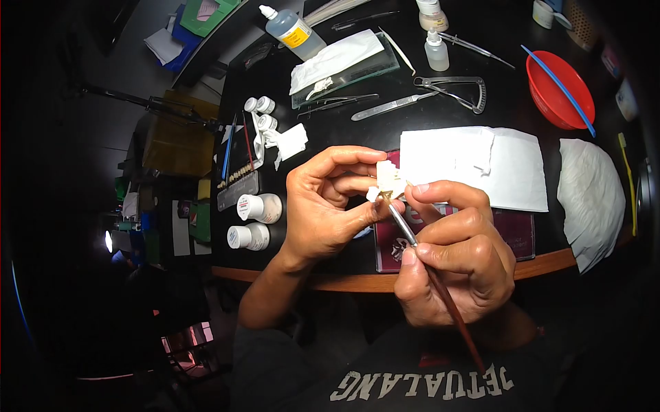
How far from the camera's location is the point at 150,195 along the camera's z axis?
80.3cm

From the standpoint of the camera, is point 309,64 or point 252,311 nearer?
point 252,311

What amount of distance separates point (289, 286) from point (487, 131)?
0.987 ft

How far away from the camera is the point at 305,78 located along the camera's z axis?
0.327 m

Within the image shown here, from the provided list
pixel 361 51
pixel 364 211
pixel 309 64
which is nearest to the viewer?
pixel 364 211

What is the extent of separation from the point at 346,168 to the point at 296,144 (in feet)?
0.549

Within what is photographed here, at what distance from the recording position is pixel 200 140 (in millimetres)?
742

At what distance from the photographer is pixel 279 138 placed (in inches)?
13.76

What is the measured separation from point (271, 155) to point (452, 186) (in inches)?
12.56

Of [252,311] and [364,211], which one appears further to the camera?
[252,311]

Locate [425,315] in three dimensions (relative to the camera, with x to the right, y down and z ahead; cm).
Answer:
(6.5, 7.0, 12.1)

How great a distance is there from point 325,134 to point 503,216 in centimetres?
26.8

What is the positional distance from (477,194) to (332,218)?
0.118 metres

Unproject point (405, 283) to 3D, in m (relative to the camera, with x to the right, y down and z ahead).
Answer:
(0.047, 0.044, 0.122)

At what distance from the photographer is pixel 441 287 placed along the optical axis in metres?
0.121

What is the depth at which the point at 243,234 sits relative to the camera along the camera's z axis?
0.313 metres

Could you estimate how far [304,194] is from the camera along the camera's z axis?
18.9cm

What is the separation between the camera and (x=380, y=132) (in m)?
0.264

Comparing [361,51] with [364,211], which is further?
[361,51]

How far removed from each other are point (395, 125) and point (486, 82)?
153 mm

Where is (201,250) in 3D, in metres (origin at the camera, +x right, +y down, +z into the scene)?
(-0.693, 0.201, 0.971)

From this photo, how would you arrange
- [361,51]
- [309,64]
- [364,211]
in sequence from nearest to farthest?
[364,211], [361,51], [309,64]

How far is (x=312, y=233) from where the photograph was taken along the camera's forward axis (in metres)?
0.188
